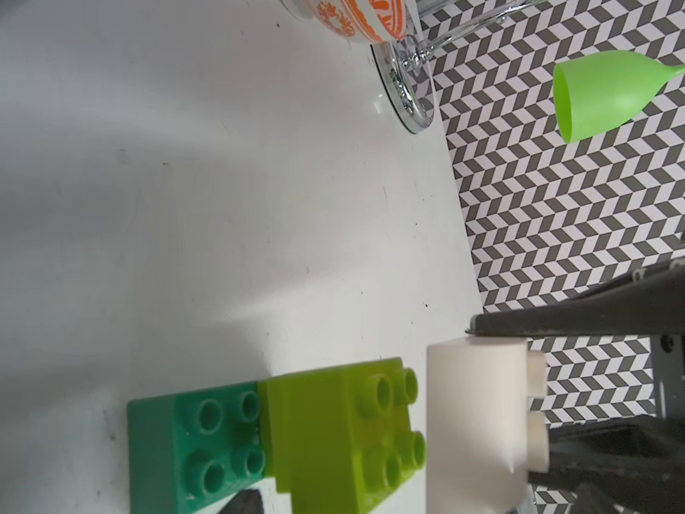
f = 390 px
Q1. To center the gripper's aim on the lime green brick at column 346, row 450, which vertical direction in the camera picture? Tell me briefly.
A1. Camera frame says up.

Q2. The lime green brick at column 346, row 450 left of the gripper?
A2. yep

